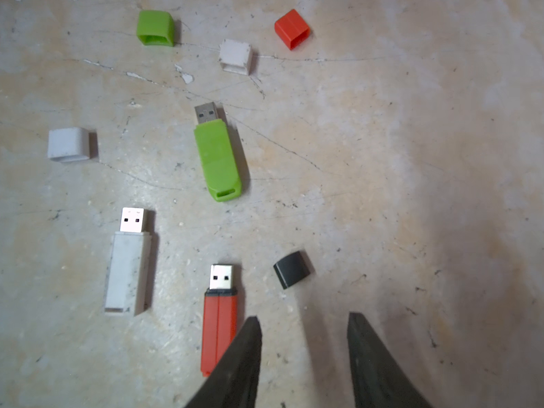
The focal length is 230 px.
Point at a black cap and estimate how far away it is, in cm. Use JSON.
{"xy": [292, 268], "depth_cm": 13.2}
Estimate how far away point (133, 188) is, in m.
0.136
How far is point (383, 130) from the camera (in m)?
0.150
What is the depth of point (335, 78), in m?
0.153
